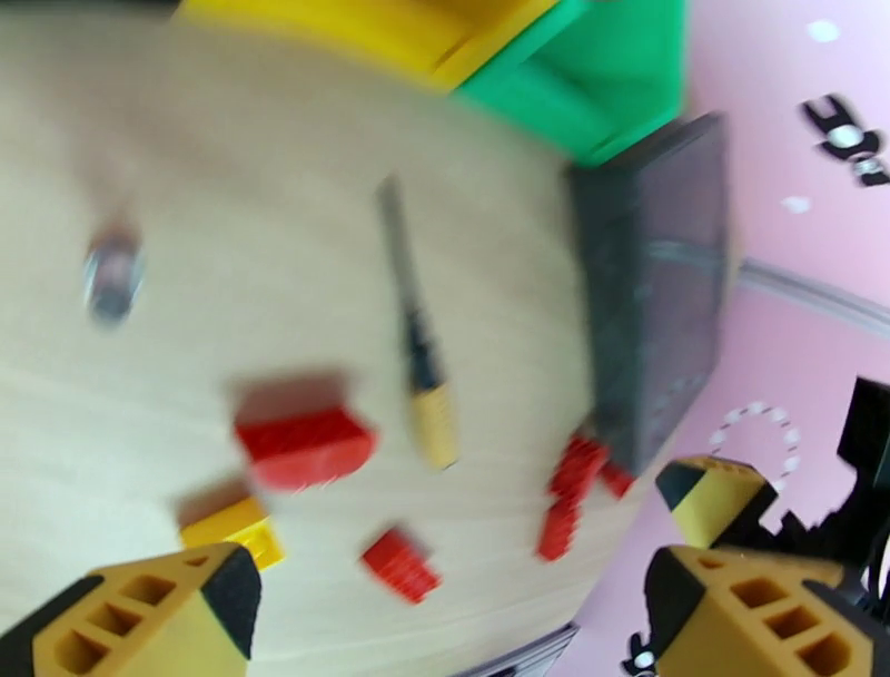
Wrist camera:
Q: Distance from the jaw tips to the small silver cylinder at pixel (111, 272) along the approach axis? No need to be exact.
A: Roughly 0.07 meters.
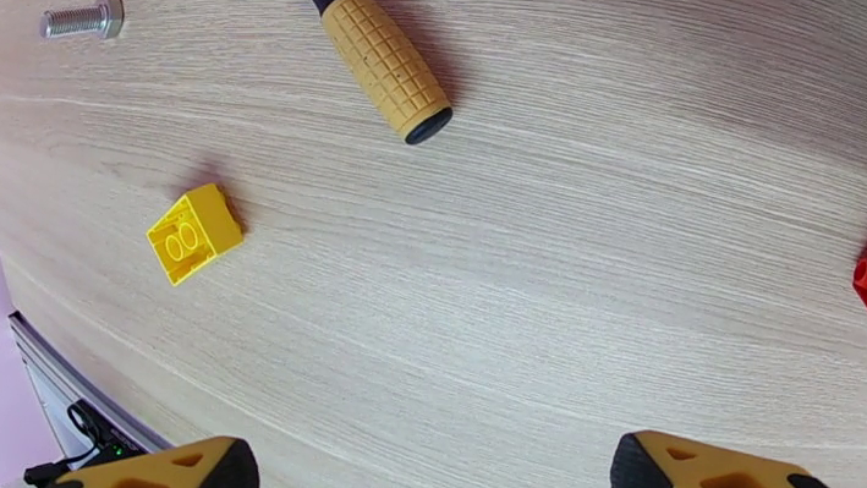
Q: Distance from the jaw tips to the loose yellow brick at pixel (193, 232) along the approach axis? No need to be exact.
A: Roughly 0.14 meters.
